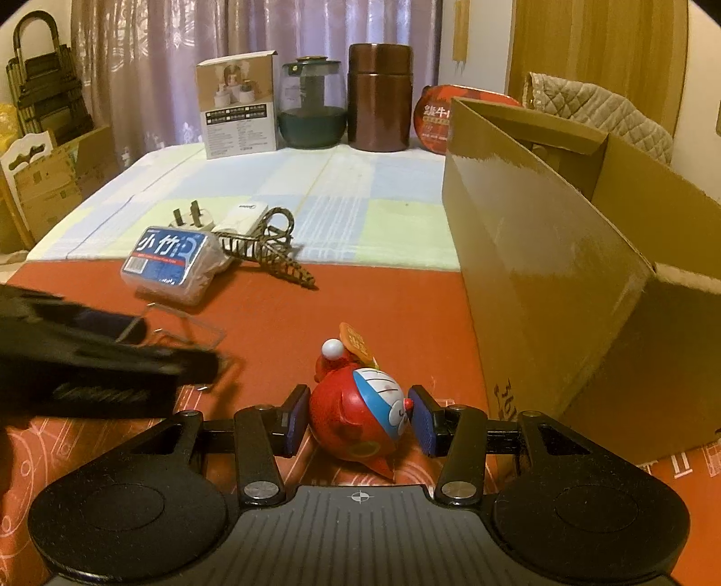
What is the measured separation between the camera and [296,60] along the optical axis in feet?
1.481

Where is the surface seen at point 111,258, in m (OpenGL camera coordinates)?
(-0.275, 0.061, -0.297)

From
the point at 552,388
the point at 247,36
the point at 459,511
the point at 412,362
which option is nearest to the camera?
the point at 459,511

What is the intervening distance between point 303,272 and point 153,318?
0.127 m

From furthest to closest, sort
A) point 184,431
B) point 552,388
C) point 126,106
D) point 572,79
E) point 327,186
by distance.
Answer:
point 126,106
point 572,79
point 327,186
point 552,388
point 184,431

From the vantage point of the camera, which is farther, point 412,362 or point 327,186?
point 327,186

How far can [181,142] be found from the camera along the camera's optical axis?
1.340m

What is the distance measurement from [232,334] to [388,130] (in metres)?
0.445

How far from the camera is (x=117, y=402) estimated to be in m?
0.096

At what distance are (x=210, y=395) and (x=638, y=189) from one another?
1.427 ft

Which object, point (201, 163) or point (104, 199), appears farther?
point (201, 163)

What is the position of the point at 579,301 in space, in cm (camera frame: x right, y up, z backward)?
(6.9, 0.3, -9.0)

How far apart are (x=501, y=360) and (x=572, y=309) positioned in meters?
0.074

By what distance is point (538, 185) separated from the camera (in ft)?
0.382

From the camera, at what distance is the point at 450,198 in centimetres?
32.1

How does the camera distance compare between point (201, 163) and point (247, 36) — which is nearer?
point (201, 163)

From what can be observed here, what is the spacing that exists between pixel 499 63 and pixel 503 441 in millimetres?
752

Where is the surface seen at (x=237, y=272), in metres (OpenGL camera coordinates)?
(-0.104, 0.035, -0.276)

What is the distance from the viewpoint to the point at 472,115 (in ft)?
0.702

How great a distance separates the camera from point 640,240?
10.33 inches

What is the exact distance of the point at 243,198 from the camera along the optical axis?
0.387m

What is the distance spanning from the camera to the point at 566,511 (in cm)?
4.5

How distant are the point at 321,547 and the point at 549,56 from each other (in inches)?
30.36
